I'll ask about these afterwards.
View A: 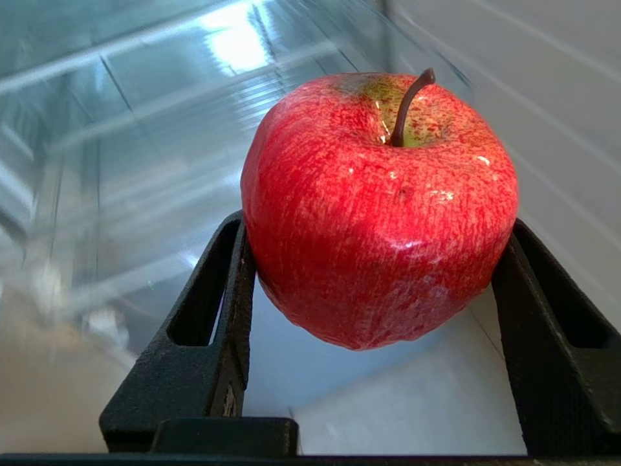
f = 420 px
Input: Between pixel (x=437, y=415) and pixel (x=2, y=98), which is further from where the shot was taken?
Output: Pixel (x=437, y=415)
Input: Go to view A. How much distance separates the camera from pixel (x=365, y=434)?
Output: 1078 millimeters
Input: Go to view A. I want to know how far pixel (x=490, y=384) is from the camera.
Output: 1076 millimeters
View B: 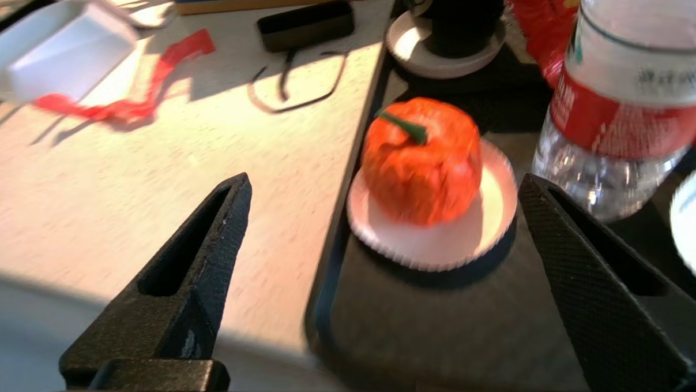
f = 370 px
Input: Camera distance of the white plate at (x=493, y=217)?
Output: 227 millimeters
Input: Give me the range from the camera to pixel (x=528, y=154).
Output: 258 millimeters
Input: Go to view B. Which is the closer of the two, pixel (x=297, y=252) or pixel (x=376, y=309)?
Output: Pixel (x=376, y=309)
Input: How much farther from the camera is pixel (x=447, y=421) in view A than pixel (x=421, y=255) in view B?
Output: 826 millimeters
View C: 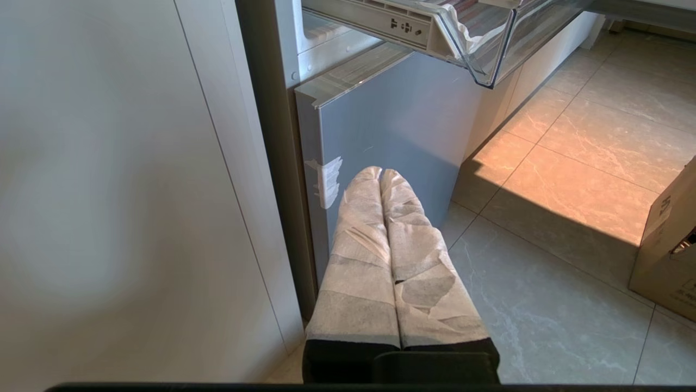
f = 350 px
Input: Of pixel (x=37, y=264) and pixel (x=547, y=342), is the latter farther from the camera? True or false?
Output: True
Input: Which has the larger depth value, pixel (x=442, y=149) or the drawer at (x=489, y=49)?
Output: Pixel (x=442, y=149)
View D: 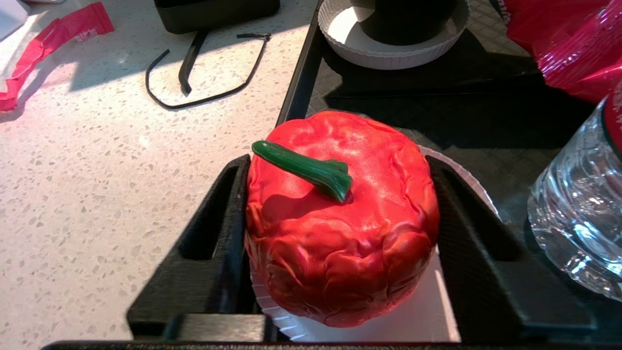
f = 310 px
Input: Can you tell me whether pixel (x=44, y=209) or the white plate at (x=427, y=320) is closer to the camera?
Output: The white plate at (x=427, y=320)
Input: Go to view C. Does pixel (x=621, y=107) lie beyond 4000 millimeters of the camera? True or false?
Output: False
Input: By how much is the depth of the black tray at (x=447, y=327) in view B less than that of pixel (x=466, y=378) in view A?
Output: 896 millimeters
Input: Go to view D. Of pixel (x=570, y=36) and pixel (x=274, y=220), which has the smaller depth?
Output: Pixel (x=274, y=220)
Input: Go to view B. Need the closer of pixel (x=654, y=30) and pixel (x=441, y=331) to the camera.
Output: Pixel (x=654, y=30)
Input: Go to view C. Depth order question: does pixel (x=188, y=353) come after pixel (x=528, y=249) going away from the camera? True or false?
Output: False
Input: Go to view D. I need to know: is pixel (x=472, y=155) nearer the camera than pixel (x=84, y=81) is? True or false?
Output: True
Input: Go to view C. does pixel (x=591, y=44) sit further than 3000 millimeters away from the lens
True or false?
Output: False
